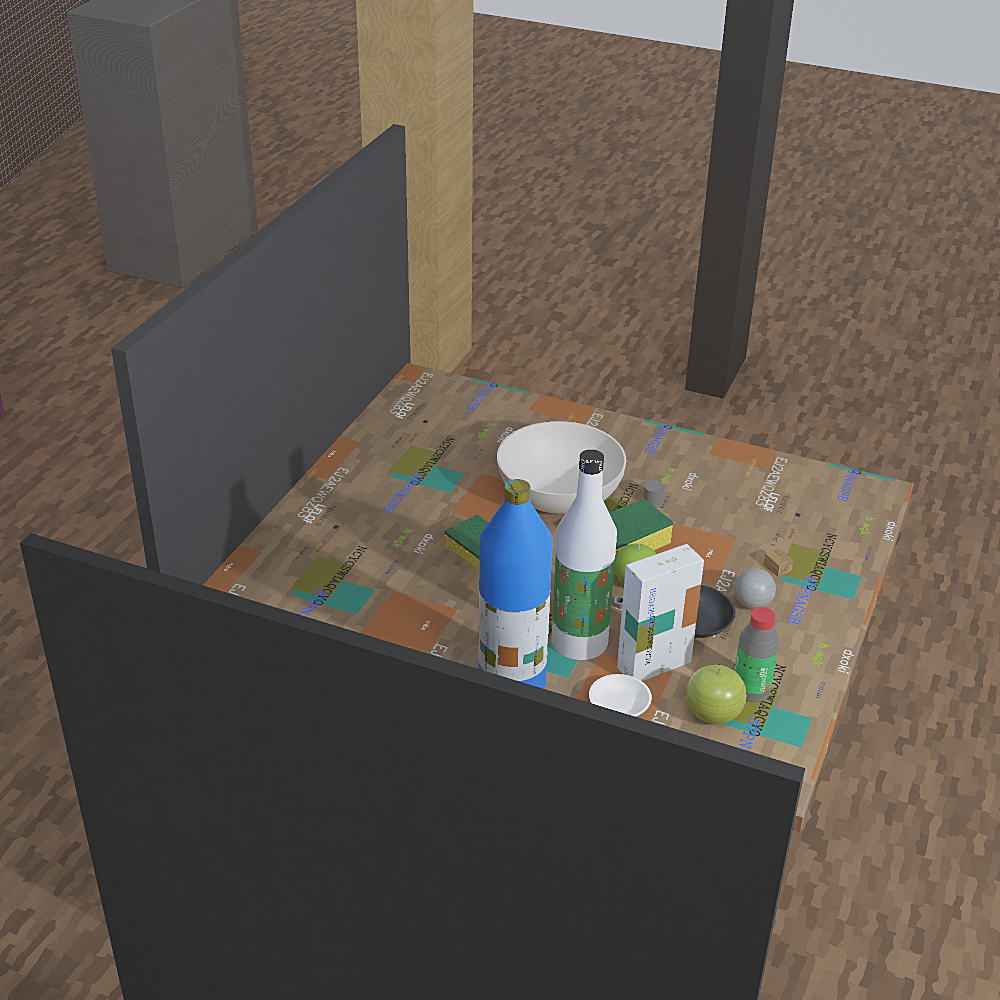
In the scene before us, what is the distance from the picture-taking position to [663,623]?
185.7cm

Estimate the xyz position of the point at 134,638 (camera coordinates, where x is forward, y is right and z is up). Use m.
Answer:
(1.673, -0.418, -0.158)

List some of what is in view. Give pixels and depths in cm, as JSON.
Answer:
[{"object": "block", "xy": [778, 562], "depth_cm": 207.1}, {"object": "box", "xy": [659, 612], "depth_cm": 184.1}]

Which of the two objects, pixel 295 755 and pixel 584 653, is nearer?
pixel 295 755

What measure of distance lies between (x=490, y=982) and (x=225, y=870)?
0.369 meters

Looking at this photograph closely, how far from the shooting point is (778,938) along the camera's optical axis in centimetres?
257.6

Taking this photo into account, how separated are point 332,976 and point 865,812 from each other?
4.244 ft

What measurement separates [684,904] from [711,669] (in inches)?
14.02

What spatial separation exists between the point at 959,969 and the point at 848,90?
4.183m

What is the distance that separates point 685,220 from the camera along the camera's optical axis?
4886 mm

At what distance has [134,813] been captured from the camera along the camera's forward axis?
1.878 meters

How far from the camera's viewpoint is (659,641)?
6.145 feet

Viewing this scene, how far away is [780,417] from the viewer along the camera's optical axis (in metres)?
3.927

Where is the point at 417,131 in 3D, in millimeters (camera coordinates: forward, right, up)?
(3606, -203, 908)

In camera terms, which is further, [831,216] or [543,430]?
[831,216]

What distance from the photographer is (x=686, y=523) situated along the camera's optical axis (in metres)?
2.176

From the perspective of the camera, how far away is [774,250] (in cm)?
471.9

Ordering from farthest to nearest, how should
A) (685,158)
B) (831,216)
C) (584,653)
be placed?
(685,158) → (831,216) → (584,653)
